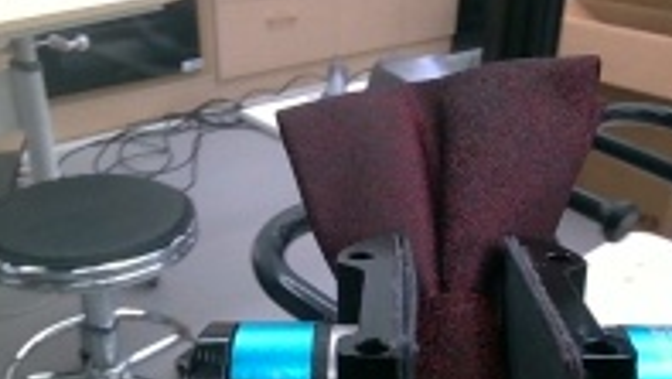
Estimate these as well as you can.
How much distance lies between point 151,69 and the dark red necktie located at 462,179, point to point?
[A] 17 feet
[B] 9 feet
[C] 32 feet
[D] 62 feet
B
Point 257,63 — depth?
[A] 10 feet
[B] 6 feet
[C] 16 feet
A
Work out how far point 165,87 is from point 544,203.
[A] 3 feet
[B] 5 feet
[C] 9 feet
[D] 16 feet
C
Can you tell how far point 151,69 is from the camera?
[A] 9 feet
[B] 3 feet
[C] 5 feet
A
